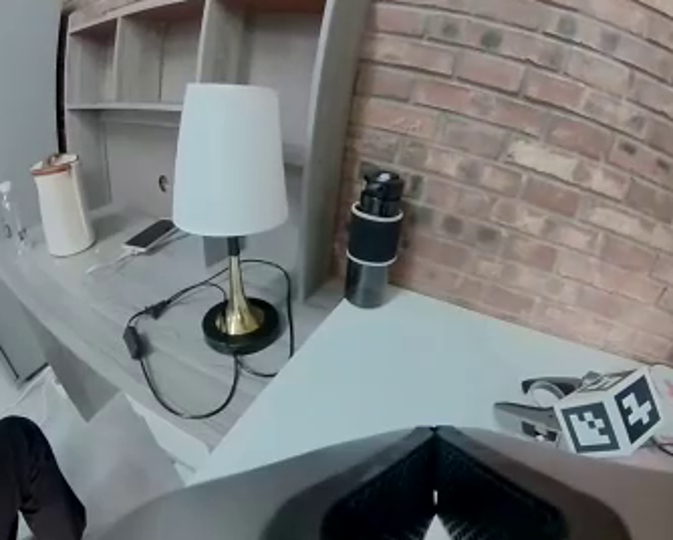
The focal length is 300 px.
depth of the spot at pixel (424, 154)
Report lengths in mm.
533 mm, roughly.

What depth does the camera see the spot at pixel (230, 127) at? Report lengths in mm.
347 mm, roughly.

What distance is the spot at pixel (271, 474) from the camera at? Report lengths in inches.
I'd say 3.1 in.

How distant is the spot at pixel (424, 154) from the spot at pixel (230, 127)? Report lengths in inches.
13.5 in or so.

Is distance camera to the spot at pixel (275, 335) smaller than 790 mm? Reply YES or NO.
YES.

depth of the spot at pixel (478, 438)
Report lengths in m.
The depth is 0.086 m.

